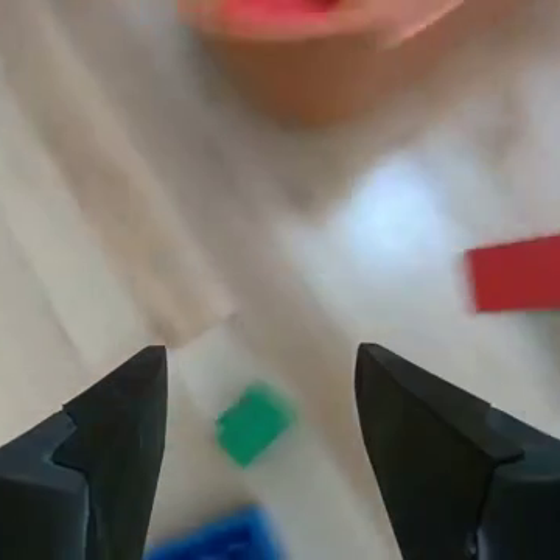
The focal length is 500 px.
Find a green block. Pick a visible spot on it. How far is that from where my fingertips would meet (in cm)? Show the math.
Where the fingertips would meet: at (255, 370), depth ≈ 10.9 cm
Green block: at (252, 423), depth ≈ 23.1 cm
Ahead = object depth - fingertip depth = 23.1 - 10.9 = 12.2 cm
Right of the fingertips ≈ 1.1 cm
Down from the fingertips ≈ 4.5 cm
Total distance = √(ahead² + right² + down²) = √(12.2² + 1.1² + 4.5²) = 13.0 cm
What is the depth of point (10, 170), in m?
0.289
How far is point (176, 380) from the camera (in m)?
0.257
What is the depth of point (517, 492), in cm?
5.6
